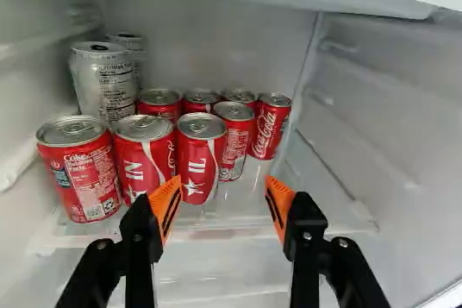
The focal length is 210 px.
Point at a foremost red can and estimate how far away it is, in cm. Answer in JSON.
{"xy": [74, 144], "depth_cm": 16.9}
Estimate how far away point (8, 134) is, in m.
0.170
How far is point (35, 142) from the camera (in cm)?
19.6
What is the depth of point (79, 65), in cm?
21.2
